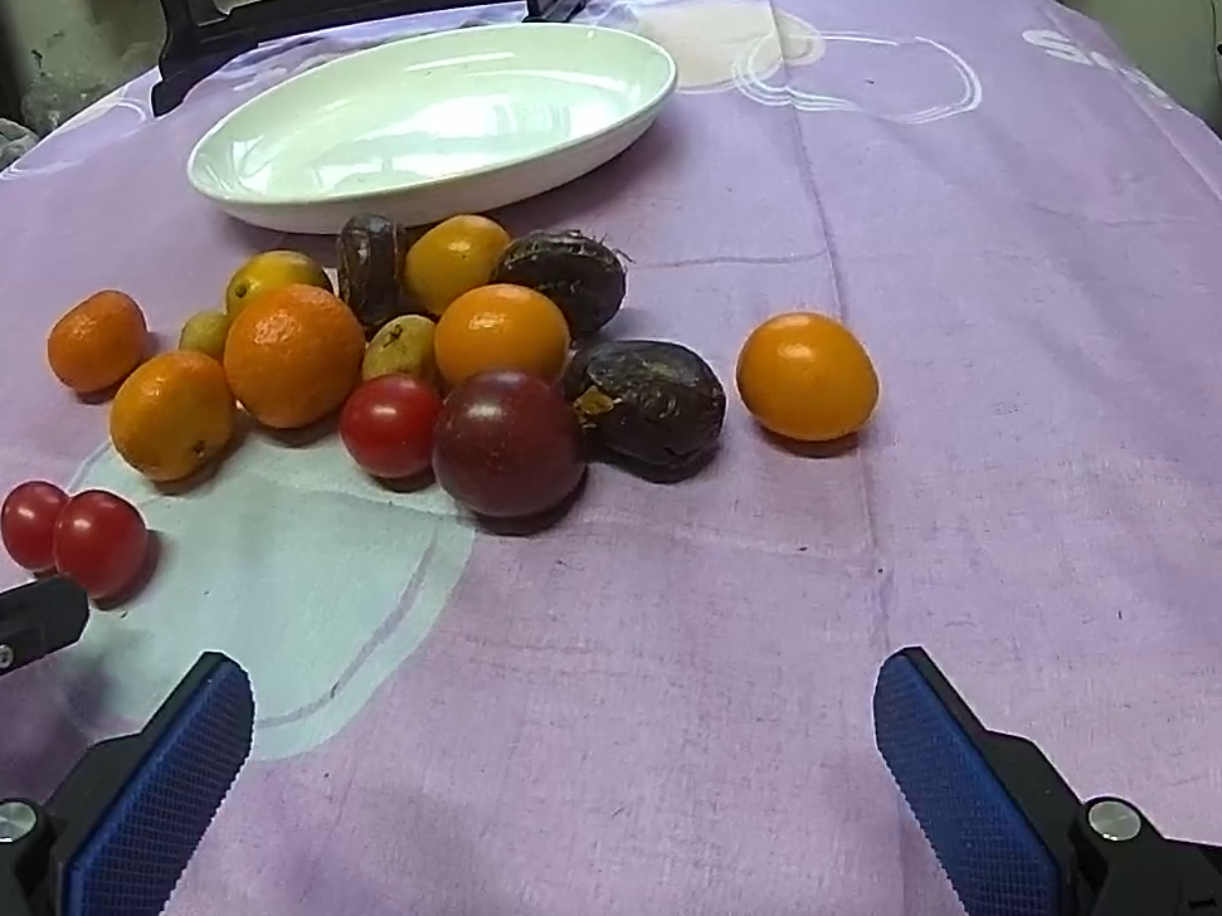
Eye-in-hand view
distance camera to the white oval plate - 401 millimetres.
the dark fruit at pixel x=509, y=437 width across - 37 millimetres.
